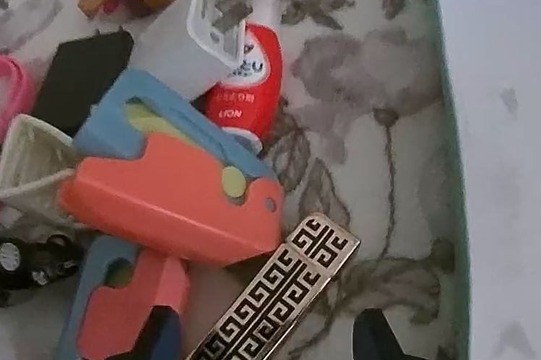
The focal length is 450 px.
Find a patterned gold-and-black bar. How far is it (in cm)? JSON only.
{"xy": [266, 319], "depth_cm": 13.4}
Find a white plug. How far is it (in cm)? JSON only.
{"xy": [193, 37], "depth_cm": 14.1}
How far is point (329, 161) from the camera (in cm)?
16.5
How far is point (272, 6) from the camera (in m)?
0.180
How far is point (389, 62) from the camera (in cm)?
17.6
